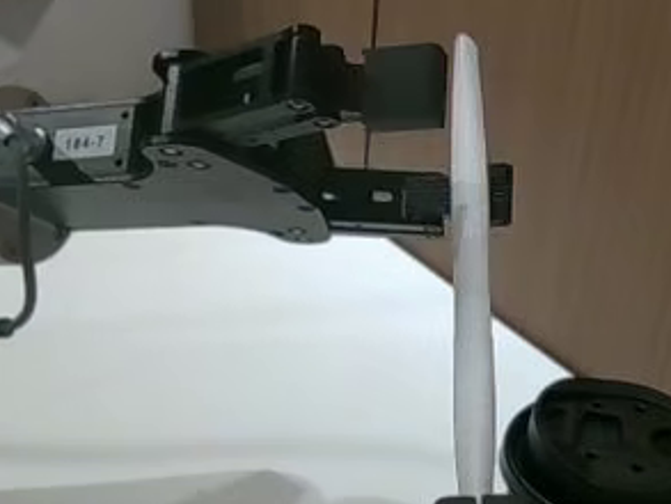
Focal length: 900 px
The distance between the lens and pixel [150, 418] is 52.0 cm.
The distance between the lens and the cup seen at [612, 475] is 32.1 cm.
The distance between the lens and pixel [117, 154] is 25.7 cm.
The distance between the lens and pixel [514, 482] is 33.9 cm.
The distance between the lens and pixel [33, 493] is 46.5 cm.
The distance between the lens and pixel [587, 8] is 50.3 cm.
